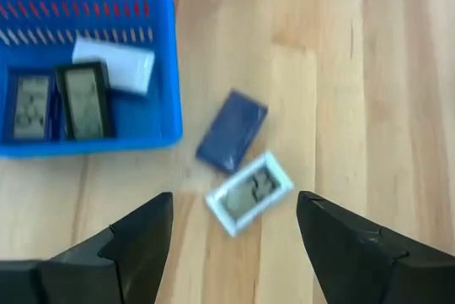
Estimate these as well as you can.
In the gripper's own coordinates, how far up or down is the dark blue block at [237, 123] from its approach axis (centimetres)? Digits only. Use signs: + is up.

0.5

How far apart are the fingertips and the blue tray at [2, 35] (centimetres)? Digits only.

22.6

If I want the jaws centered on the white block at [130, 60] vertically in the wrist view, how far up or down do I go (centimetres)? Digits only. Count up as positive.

5.2

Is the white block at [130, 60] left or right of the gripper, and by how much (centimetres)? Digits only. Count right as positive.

-7.6

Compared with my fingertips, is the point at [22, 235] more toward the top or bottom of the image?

bottom

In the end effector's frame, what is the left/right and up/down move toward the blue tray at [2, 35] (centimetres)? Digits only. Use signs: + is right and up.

[-17.1, 7.1]

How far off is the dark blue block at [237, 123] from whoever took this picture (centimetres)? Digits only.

21.5

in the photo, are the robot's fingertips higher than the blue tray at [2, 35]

no

